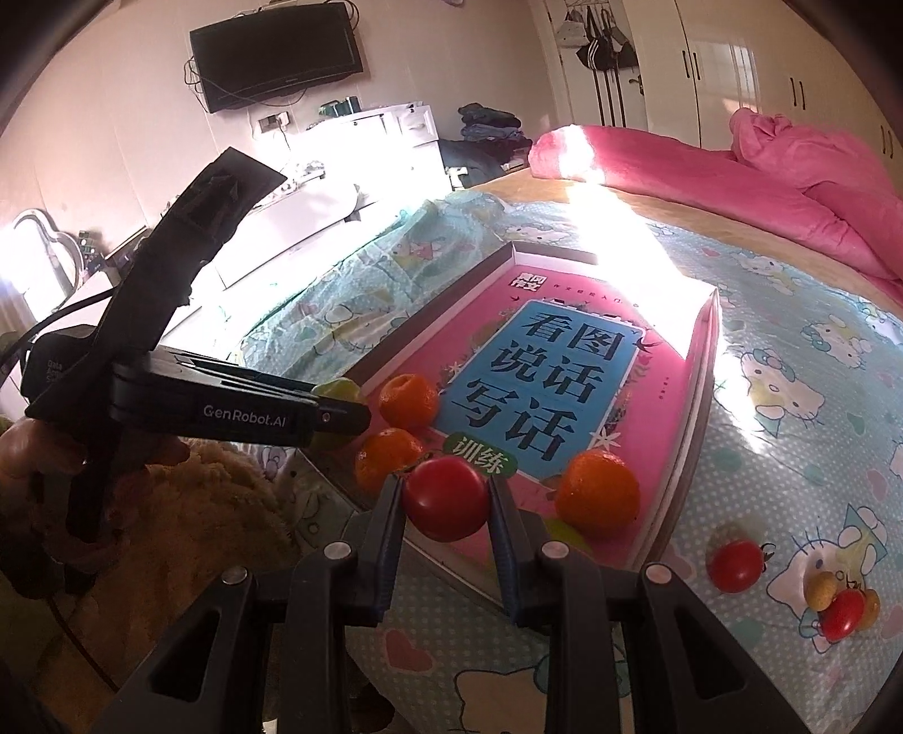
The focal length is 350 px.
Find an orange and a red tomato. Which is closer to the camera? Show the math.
Orange: at (597, 498), depth: about 13.6 cm
Red tomato: at (443, 495), depth: about 10.2 cm
Compare the depths: 10.2 < 13.6
Closer to the camera: red tomato
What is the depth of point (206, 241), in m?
0.090
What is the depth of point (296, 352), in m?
0.333
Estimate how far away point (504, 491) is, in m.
0.104
